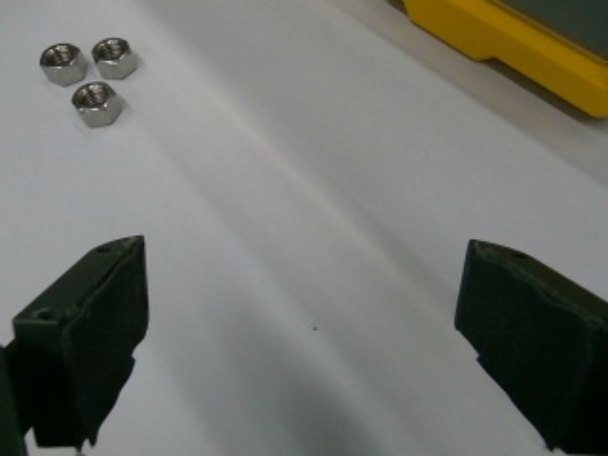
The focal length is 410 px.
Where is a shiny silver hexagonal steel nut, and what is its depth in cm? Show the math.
Pixel: (61, 61)
Edge pixels: (54, 46), (72, 82)
Size in the image = √((72 − 54)² + (82 − 46)²) = 40 px
Actual size ≈ 2.4 cm
Distance from the camera = focal length × actual size / size in the image = 410 × 2.4 / 40 = 24.6 cm
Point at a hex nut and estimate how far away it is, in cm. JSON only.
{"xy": [97, 101], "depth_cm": 22.6}
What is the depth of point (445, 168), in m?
0.20
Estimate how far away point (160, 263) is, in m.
0.18
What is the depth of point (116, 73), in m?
0.23
